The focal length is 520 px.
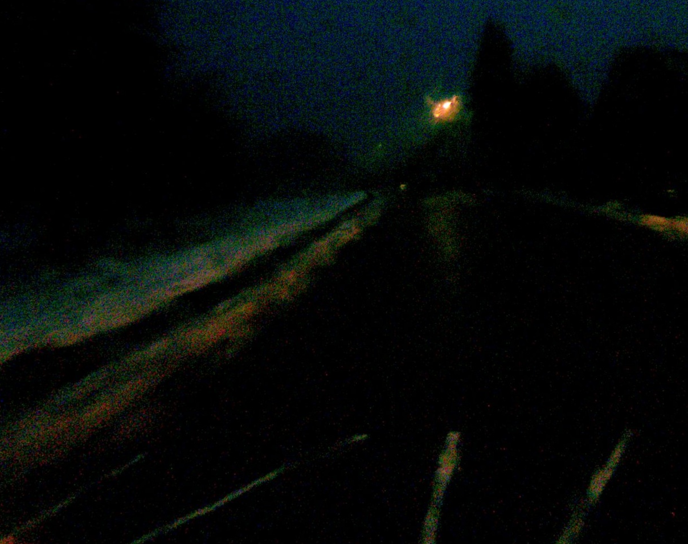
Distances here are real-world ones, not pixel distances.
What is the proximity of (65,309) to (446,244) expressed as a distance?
700cm

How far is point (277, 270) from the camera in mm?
9420

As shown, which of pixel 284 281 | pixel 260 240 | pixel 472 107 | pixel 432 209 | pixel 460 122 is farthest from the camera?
pixel 460 122

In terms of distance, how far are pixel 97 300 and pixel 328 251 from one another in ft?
12.3

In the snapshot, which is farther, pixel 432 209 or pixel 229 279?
pixel 432 209

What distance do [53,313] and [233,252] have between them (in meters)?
3.68

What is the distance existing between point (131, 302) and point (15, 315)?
1448 mm

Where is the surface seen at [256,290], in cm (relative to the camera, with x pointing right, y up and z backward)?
(-116, -20, -807)

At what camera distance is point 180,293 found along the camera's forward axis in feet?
25.5

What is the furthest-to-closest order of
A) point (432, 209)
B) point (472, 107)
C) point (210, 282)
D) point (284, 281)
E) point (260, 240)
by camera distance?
point (472, 107) → point (432, 209) → point (260, 240) → point (210, 282) → point (284, 281)

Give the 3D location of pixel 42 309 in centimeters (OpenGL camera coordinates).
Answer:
(-376, -38, -794)

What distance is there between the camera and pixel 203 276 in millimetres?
8716

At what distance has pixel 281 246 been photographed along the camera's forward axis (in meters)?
11.4

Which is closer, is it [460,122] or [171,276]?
[171,276]

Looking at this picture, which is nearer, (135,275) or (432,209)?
(135,275)

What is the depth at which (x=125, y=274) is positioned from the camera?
10.1m

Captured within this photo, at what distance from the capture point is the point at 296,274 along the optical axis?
28.1 ft

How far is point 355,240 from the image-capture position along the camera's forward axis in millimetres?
12221

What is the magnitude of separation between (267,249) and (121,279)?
2534mm

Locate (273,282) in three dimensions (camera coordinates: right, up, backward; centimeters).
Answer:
(-98, -11, -838)

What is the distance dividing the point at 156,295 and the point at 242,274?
157 centimetres

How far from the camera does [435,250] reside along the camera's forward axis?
34.8 ft

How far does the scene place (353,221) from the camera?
16.2m
